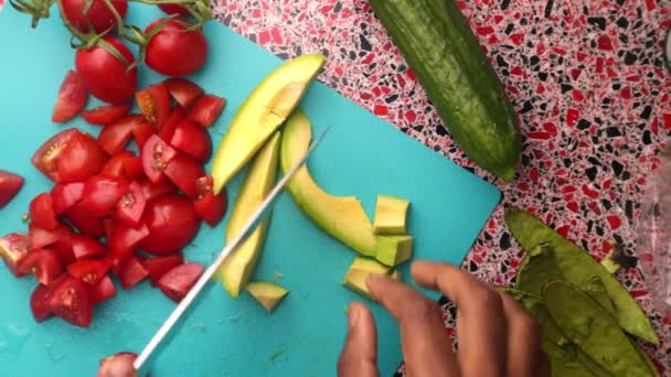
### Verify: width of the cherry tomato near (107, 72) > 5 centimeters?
No.

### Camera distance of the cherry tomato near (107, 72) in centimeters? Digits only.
48.3

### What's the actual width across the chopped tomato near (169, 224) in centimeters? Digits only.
2.6

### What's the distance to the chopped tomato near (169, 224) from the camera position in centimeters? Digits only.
48.7

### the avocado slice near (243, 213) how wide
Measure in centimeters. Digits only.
1.7

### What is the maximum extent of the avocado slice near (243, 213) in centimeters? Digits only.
7.9

